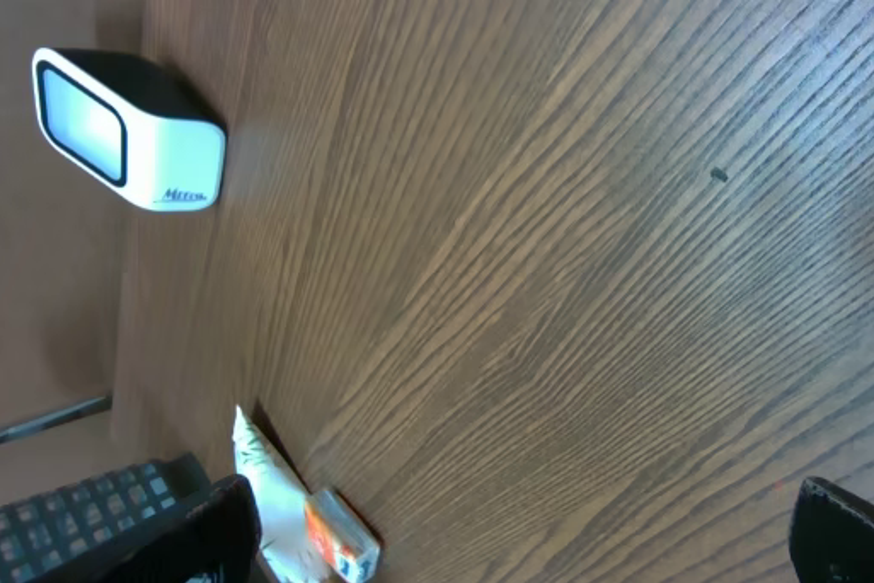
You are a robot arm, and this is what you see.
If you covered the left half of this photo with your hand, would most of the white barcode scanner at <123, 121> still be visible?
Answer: no
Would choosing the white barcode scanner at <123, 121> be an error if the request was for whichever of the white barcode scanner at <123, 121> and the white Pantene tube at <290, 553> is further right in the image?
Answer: yes
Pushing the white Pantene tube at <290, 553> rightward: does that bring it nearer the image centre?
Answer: yes
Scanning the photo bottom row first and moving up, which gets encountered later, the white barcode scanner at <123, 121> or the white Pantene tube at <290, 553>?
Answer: the white barcode scanner
